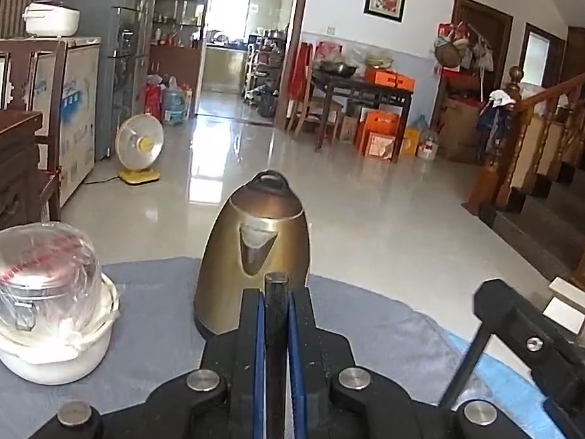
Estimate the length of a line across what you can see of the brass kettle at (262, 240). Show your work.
Actual size ≈ 16.5 cm
Edges: (197, 281), (304, 215)
Apparent size = √((304 − 197)² + (281 − 215)²) = 126 px
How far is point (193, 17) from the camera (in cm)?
420.3
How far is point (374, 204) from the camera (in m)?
2.88
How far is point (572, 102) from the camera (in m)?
2.62
